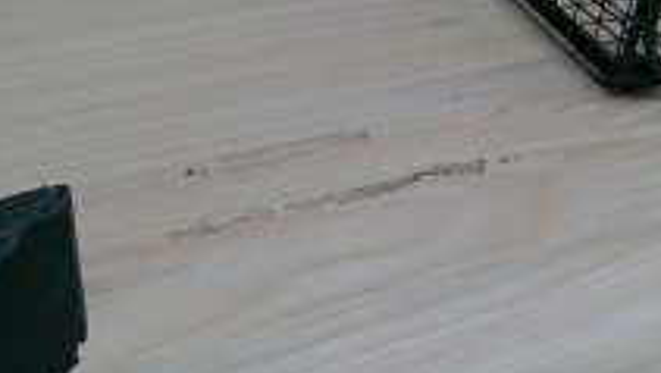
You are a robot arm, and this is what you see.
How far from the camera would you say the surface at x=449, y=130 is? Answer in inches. About 8.6 in
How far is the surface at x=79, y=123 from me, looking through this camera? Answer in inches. About 9.0 in
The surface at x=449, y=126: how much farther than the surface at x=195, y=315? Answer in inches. About 2.0 in
